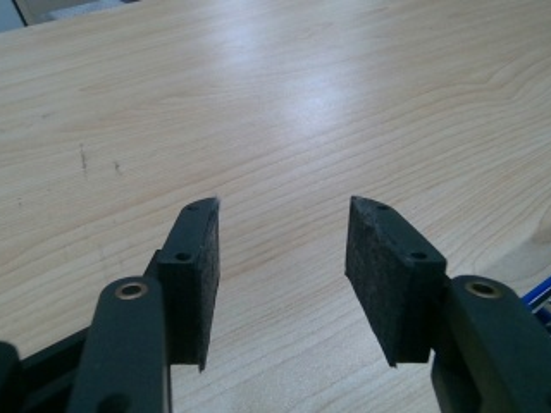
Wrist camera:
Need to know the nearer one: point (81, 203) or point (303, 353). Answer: point (303, 353)
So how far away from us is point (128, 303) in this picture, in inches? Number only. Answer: 2.6
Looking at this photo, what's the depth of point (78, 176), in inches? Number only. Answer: 9.4
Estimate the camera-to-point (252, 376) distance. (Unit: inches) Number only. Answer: 6.2
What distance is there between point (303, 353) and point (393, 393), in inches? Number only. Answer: 1.5
